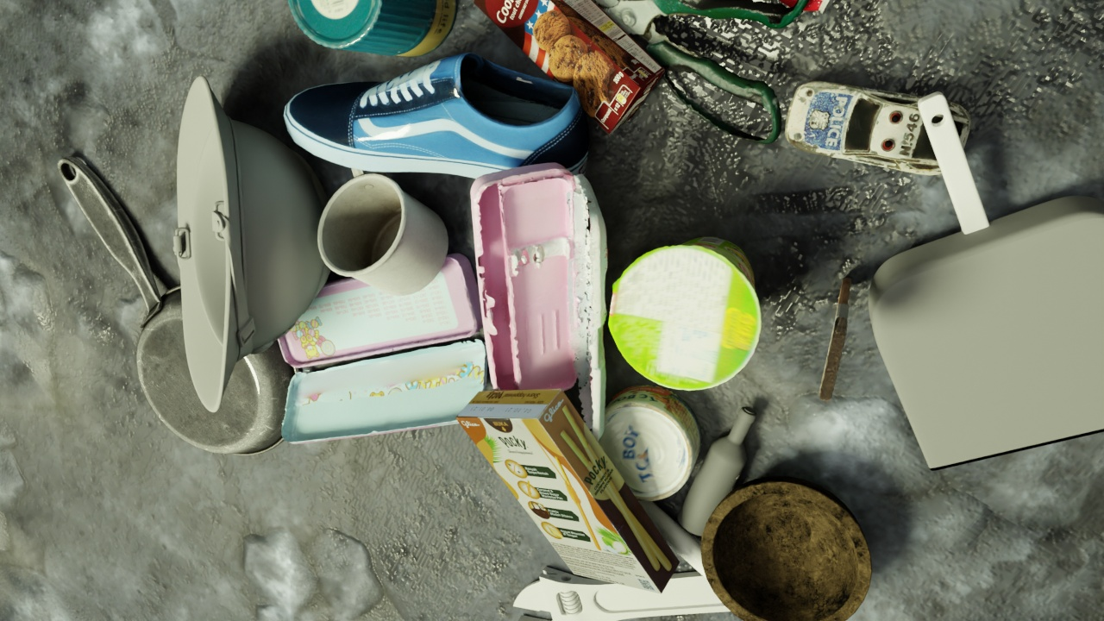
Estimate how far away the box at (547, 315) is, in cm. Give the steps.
Edge pixels: (576, 173), (597, 436)
True span ≈ 19.0 cm
Span in pixels = √((597 - 576)² + (436 - 173)²) = 264 px
Focal length ≈ 790 px
Distance from the camera = focal length × true span / span in pixels = 790 × 19.0 / 264 = 56.9 cm
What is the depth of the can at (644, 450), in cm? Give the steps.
Edge pixels: (649, 385), (649, 500)
True span ≈ 9.3 cm
Span in pixels = 500 - 385 = 115 px
Distance from the camera = focal length × true span / span in pixels = 790 × 9.3 / 115 = 63.9 cm
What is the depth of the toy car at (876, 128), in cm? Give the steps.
Edge pixels: (788, 110), (965, 143)
True span ≈ 11.8 cm
Span in pixels = √((965 - 788)² + (143 - 110)²) = 180 px
Distance from the camera = focal length × true span / span in pixels = 790 × 11.8 / 180 = 51.8 cm
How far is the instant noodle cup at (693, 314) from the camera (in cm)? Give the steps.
Edge pixels: (608, 314), (761, 314)
True span ≈ 10.7 cm
Span in pixels = 761 - 608 = 153 px
Distance from the camera = focal length × true span / span in pixels = 790 × 10.7 / 153 = 55.2 cm
